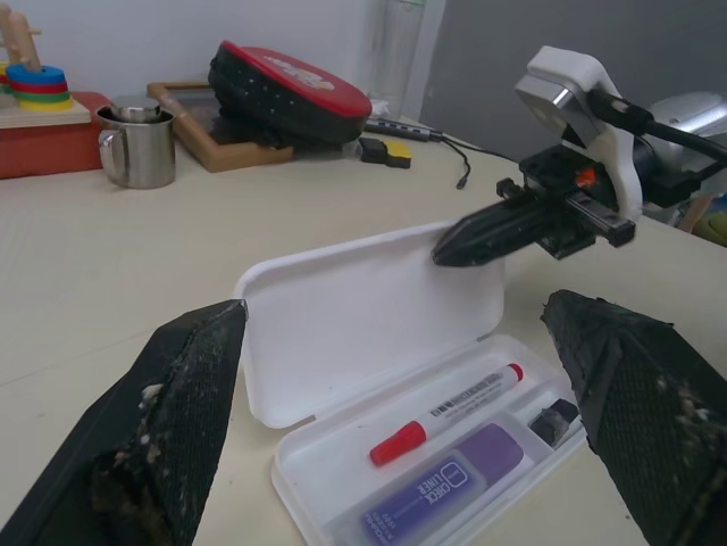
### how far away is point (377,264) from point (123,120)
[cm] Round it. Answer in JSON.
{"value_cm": 35}

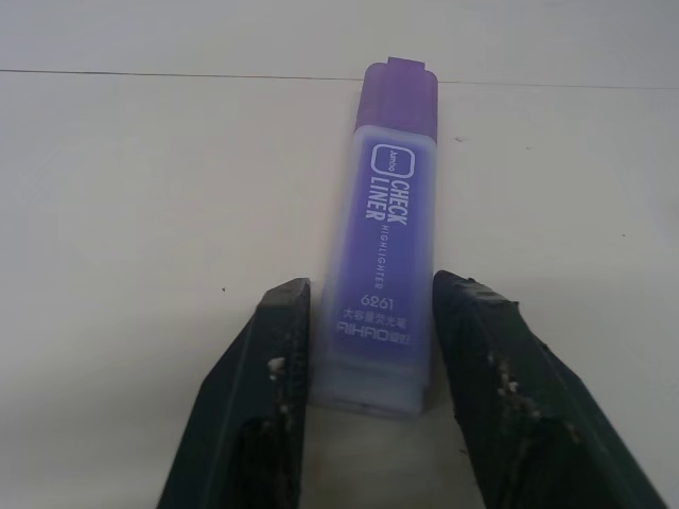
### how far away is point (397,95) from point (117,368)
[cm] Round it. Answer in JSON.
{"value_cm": 11}

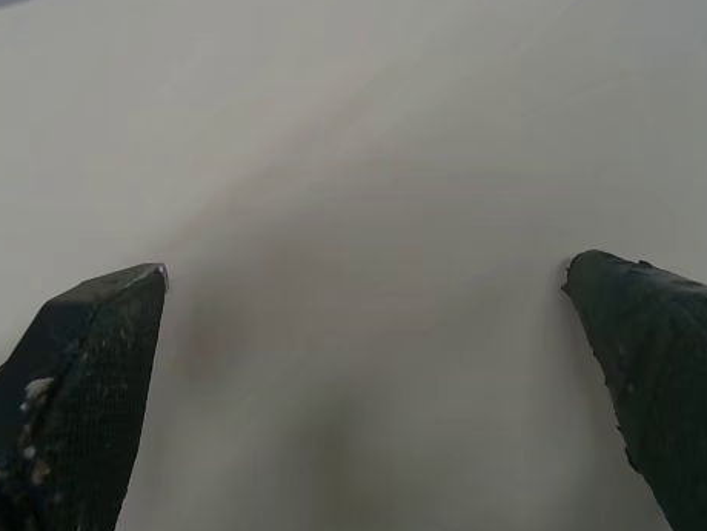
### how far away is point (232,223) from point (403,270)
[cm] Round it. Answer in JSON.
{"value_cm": 3}

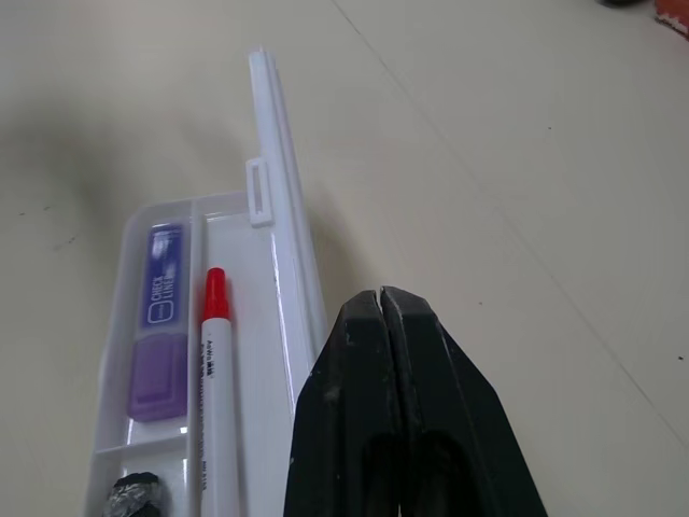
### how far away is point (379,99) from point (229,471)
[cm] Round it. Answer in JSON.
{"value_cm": 28}

